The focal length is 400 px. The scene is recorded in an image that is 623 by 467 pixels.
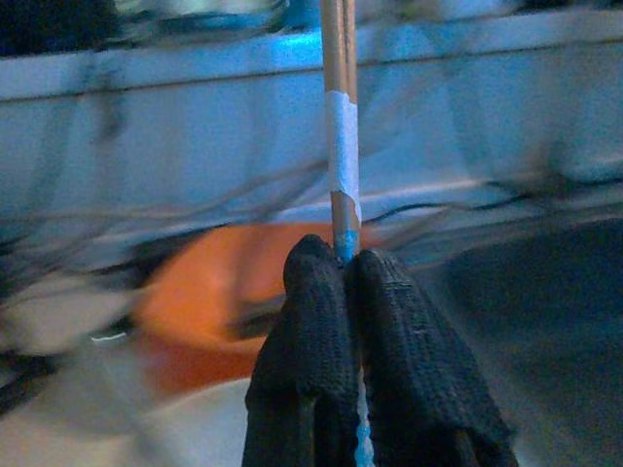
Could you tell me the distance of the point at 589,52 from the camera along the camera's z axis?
0.462 m

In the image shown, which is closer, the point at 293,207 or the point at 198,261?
the point at 198,261

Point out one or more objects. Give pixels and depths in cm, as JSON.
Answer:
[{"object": "thin wooden chopsticks", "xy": [338, 127], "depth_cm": 10.2}]

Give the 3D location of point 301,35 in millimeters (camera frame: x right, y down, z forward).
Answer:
(-9, -197, 389)

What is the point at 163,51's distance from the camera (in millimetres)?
375

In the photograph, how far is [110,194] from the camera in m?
0.430

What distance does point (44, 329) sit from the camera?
36.0 centimetres

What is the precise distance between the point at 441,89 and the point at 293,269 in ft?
1.384

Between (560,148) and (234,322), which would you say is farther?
(560,148)

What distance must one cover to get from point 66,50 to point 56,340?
0.271 meters

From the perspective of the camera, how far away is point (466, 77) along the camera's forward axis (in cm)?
44.1

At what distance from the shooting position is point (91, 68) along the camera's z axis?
37.1 cm

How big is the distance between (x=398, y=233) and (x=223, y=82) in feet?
0.828

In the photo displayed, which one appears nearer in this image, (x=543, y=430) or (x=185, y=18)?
(x=543, y=430)

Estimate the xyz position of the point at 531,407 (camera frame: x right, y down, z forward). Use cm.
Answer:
(13.6, 10.7, 23.8)

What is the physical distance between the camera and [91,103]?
389 millimetres

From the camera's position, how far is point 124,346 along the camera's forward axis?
327 mm

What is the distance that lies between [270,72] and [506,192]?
34.2 centimetres
